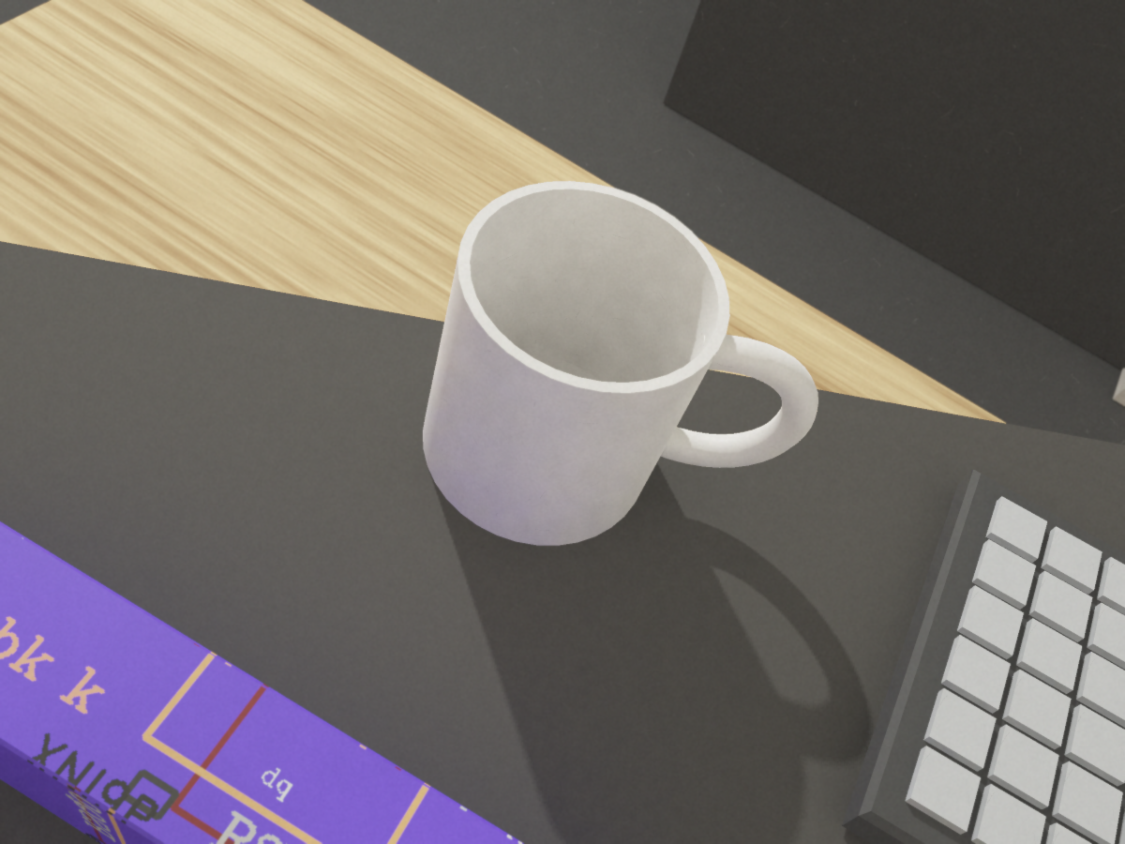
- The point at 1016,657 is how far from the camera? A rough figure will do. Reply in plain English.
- In this image, the depth of the point at 1016,657 is roughly 31 centimeters.
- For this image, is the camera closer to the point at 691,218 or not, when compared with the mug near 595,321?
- Nope.
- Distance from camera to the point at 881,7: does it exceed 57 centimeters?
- Yep.
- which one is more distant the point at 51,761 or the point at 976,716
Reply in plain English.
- For the point at 51,761 versus the point at 976,716, the deeper object is the point at 976,716.
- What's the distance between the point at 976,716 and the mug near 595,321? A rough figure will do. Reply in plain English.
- In the real scene, the point at 976,716 and the mug near 595,321 are separated by 16 centimeters, point to point.
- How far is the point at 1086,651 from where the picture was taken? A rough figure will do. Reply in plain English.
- Looking through the camera, the point at 1086,651 is about 31 centimeters away.
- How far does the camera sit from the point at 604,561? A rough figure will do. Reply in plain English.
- The depth at the point at 604,561 is 31 centimeters.
